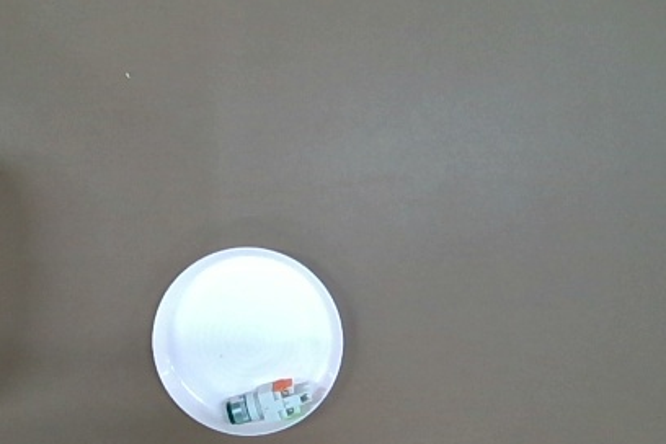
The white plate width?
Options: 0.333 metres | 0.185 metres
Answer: 0.185 metres
